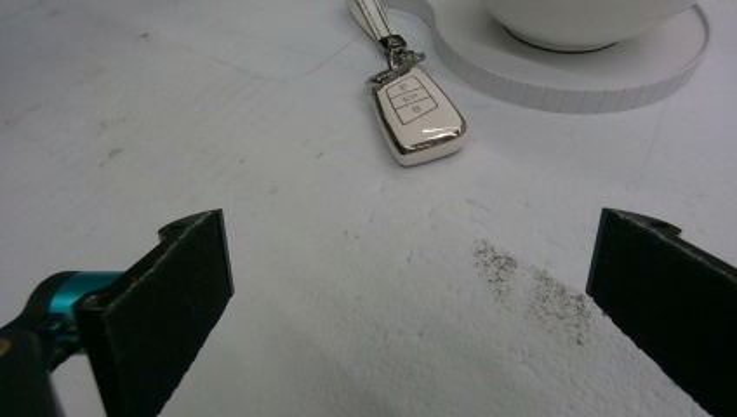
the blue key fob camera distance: blue key fob not visible
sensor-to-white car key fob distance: 19.8 cm
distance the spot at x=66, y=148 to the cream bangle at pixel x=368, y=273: cream bangle not found
